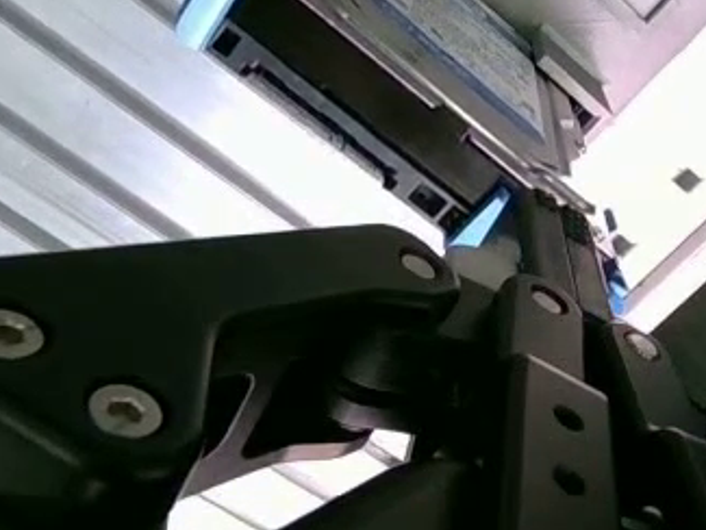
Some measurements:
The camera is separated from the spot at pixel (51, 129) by 14.6 inches.
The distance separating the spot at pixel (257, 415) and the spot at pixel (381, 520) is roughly 1.3 inches.
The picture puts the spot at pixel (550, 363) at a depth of 4.2 inches.
